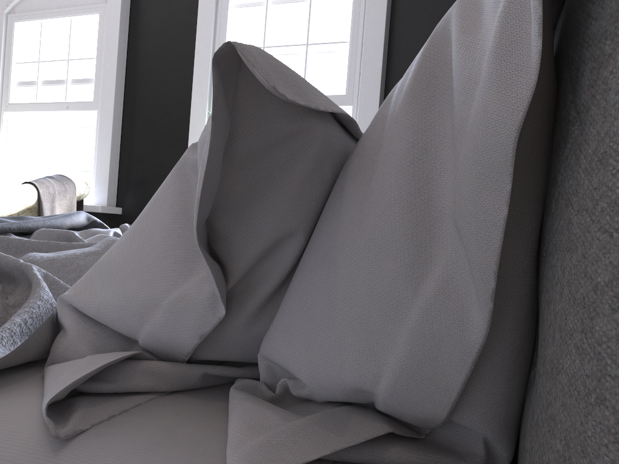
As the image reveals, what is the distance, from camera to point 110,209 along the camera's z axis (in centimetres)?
541

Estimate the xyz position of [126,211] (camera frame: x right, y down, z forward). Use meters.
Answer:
(-1.89, -0.33, 5.54)

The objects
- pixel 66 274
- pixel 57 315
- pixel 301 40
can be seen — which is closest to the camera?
pixel 57 315

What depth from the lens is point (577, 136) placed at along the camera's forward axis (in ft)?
1.21

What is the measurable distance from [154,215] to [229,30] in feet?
15.6

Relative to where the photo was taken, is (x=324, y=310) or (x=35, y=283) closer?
(x=324, y=310)

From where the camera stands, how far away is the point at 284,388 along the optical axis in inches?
24.7

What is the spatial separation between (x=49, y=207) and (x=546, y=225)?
176 inches

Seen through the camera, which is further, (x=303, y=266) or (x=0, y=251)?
(x=0, y=251)

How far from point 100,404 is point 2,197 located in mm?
3951

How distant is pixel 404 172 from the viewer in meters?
0.50

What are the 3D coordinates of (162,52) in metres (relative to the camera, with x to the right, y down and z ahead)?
(-1.48, -1.92, 5.40)

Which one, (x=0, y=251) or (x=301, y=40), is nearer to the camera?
(x=0, y=251)

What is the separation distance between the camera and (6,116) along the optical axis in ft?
20.0

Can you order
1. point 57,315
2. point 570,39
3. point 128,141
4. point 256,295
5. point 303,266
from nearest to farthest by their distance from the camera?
point 570,39 < point 303,266 < point 256,295 < point 57,315 < point 128,141

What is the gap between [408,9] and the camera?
176 inches

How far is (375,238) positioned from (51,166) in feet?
20.3

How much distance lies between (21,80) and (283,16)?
3233mm

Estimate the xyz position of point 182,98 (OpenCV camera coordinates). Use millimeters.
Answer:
(-1253, -1425, 5304)

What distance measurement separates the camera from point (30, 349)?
703mm

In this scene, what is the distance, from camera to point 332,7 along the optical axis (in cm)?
464

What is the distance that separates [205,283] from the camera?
0.64 metres

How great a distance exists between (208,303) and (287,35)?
459 cm
